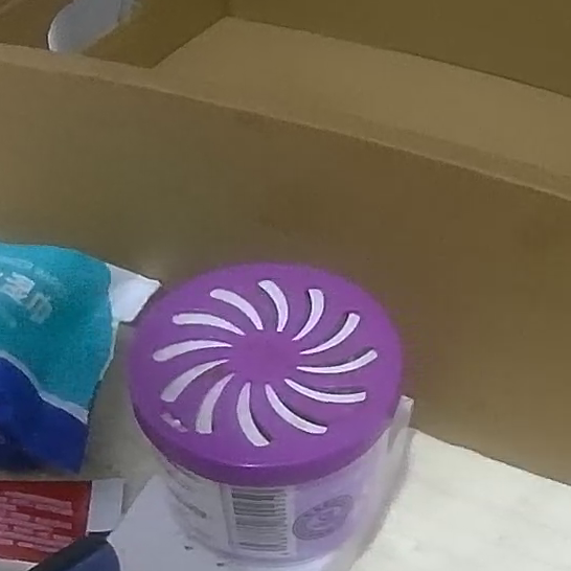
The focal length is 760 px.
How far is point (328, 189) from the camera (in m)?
0.221
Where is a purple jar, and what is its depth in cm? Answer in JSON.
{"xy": [265, 372], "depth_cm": 19.8}
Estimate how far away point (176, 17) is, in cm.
45.6
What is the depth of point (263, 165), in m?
0.224
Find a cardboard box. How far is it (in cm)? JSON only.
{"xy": [549, 132], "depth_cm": 42.3}
